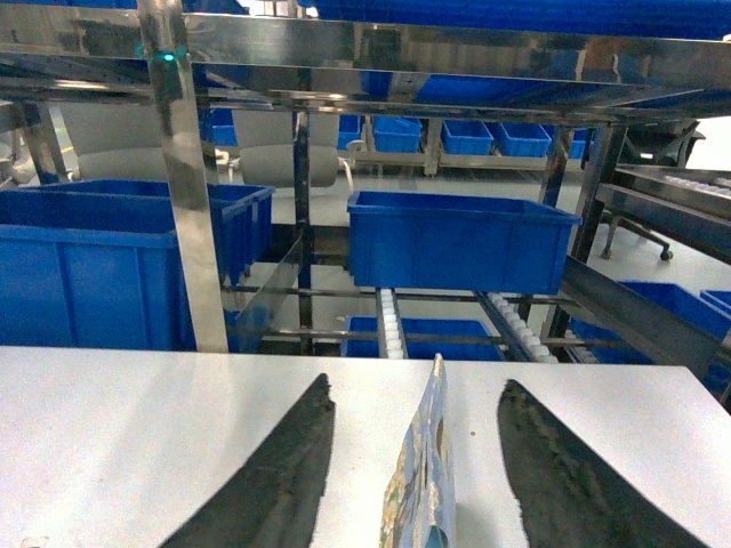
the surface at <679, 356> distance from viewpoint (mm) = 701
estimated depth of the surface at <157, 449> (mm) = 420
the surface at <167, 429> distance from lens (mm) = 439
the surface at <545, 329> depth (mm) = 1392
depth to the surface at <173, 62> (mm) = 394
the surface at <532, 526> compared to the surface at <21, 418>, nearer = surface at <532, 526>
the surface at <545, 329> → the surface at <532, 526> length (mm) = 1403
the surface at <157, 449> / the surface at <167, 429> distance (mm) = 23
